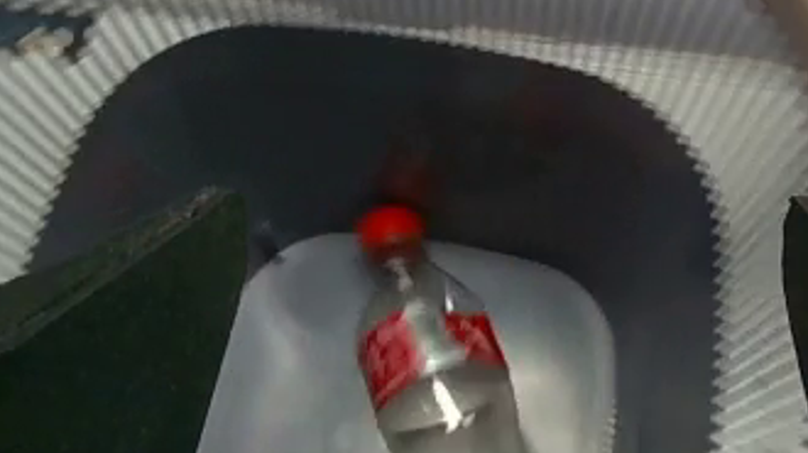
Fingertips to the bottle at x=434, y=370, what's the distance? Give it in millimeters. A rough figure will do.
311
